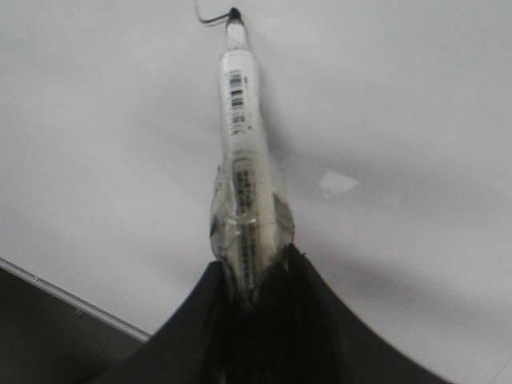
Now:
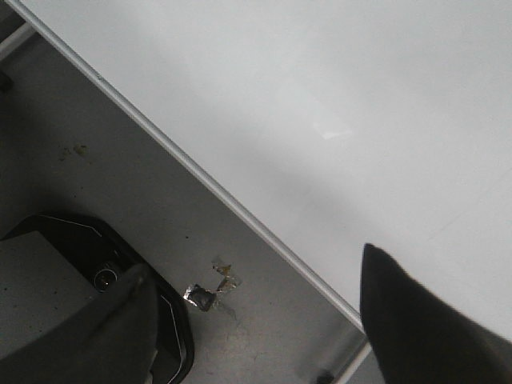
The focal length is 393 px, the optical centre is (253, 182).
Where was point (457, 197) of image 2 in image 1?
[495, 344]
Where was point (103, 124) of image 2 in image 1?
hidden
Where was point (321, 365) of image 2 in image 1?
out of view
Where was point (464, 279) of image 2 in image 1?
out of view
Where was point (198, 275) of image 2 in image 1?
out of view
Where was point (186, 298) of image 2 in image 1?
out of view
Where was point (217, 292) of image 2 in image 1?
out of view
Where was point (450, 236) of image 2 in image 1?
out of view
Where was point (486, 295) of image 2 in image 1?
out of view
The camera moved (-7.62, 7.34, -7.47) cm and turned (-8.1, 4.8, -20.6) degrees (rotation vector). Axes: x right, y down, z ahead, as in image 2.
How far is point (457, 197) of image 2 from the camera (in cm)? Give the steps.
Same point in image 1: (495, 344)
Lens distortion: small
Corrected for the turn = (495, 344) rotated by (8.1, -4.8, 20.6) degrees = (385, 339)
Parallax in y = 339 - 197 = 142 px
Pixels from centre = 339 - 182 = 157 px
Depth = (focal length * move down - pixels from centre * move ahead) / parallax = (393 * 7.34 - 157 * (-7.47)) / 142 = (2884.62 - (-1172.79)) / 142 = 4057.41 / 142 = 28.6 cm
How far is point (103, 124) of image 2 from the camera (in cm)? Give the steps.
Same point in image 1: hidden, so can't triangulate
Depth: about 111.5 cm
